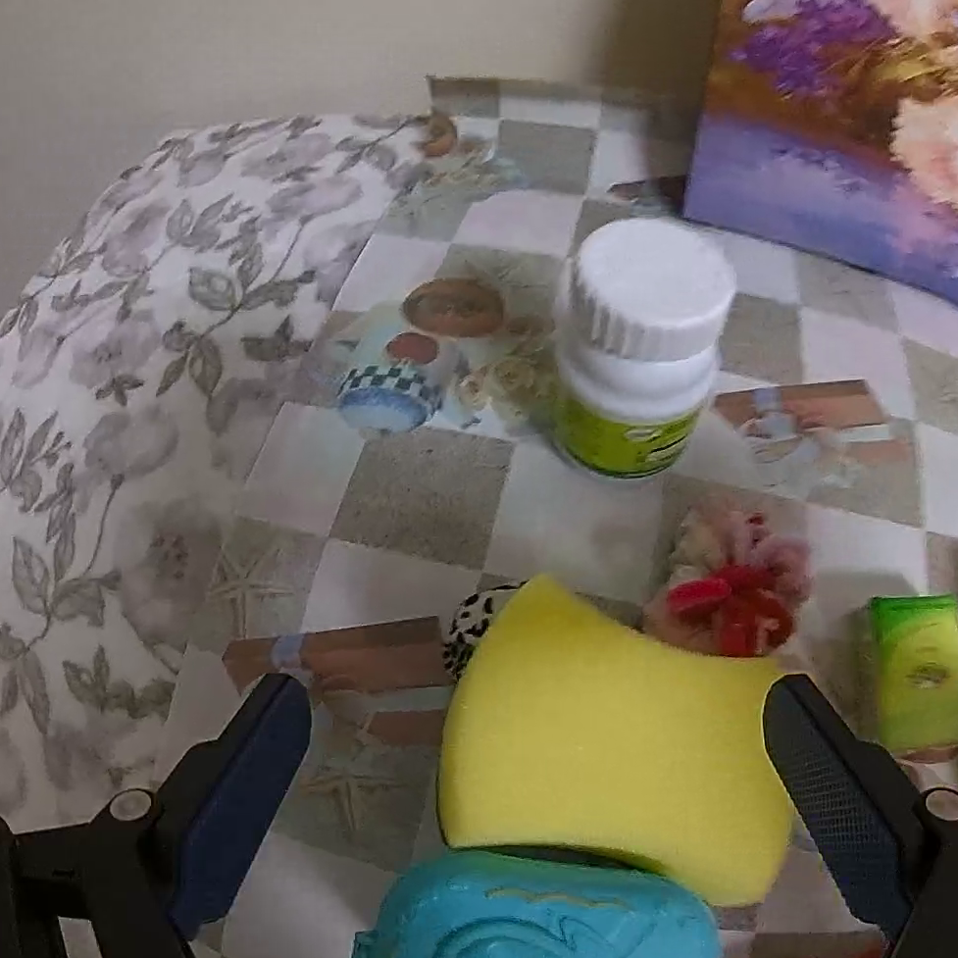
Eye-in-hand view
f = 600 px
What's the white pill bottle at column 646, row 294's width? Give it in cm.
About 5.6cm, judging by the image.
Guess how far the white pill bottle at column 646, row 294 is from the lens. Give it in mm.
Looks like 166mm.
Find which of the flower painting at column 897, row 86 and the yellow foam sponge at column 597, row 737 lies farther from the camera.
I think the flower painting.
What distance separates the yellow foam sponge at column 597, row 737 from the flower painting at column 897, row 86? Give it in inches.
14.0in
